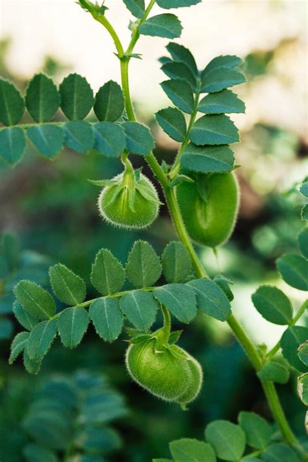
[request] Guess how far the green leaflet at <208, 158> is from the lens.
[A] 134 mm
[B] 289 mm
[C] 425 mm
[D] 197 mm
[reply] [B]
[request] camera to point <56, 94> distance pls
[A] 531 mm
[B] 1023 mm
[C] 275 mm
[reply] [C]
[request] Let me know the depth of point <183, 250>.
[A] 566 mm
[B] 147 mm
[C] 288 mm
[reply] [C]
